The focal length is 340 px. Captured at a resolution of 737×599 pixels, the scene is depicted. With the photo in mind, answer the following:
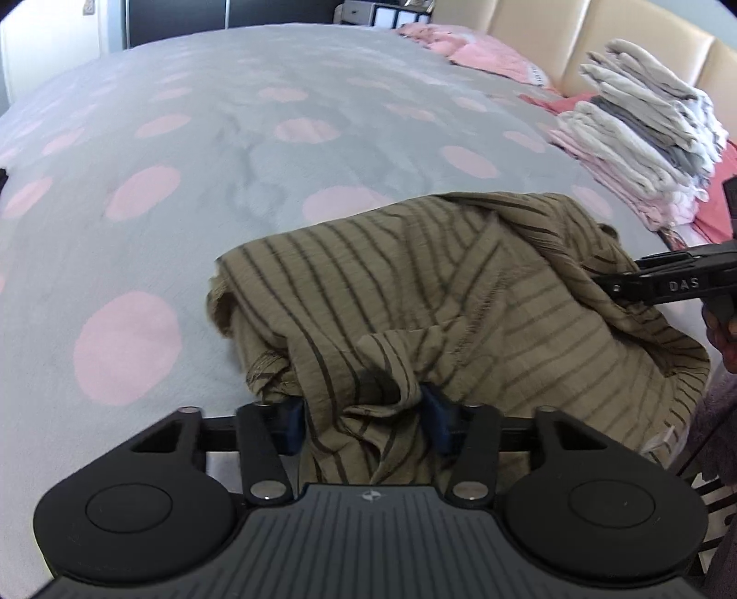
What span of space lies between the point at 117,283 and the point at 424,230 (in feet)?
0.603

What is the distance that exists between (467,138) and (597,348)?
0.336 m

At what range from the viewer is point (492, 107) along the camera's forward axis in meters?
0.535

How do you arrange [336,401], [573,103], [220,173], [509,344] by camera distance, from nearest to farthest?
[336,401] < [509,344] < [220,173] < [573,103]

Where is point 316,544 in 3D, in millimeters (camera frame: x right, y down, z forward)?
(-9, 38, 44)

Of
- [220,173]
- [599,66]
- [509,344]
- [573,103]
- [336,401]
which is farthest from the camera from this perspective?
[573,103]

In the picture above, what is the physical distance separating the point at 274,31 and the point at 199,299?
3.985ft

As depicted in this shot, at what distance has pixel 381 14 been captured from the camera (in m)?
1.256

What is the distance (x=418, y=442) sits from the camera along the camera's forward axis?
114 millimetres

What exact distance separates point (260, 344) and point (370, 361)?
44mm

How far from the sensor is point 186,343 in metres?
0.157

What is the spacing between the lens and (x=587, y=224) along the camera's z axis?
0.199 meters

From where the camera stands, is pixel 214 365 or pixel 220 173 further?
pixel 220 173

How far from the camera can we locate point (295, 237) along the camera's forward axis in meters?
0.150

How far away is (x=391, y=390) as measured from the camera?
121mm

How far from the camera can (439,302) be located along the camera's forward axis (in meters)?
0.151

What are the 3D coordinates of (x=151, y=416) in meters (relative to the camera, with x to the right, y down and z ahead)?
(-0.102, 0.051, 0.130)

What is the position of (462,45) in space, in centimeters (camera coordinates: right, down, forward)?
(29.7, -85.5, 86.2)

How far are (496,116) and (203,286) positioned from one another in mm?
542

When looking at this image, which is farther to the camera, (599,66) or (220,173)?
(599,66)

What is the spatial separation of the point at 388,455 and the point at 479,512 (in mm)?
63

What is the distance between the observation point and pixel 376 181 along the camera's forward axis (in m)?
0.277
